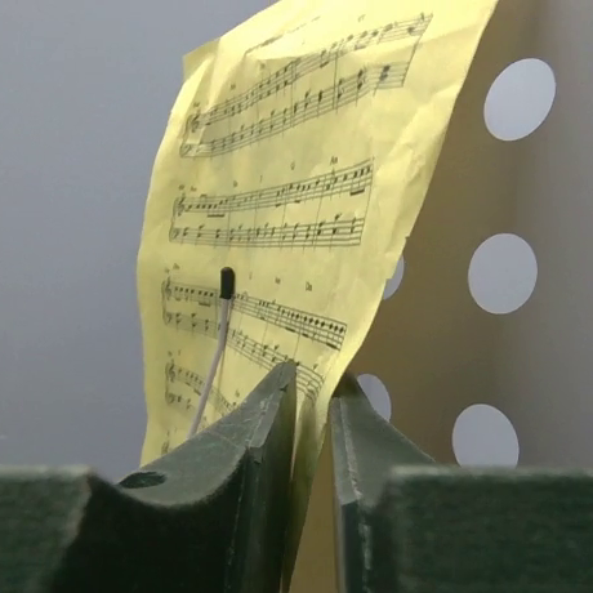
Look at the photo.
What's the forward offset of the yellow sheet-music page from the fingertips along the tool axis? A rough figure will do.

About 5 cm

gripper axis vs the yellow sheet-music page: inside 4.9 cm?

Yes

